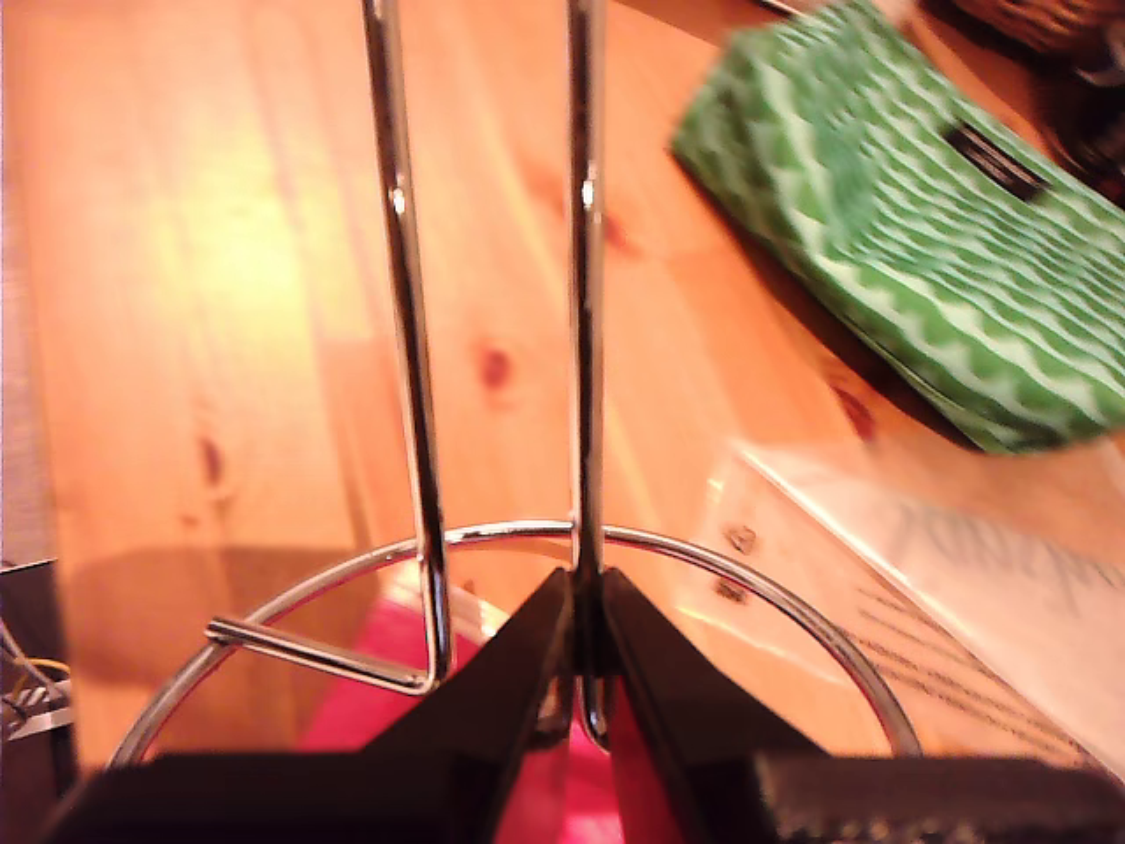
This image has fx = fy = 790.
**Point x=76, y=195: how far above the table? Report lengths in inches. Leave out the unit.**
0.0

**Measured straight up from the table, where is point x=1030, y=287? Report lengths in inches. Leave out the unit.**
1.7

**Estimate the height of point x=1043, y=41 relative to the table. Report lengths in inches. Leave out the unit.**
0.9

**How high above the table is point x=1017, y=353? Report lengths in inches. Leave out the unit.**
1.9

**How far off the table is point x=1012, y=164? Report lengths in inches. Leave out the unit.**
1.1

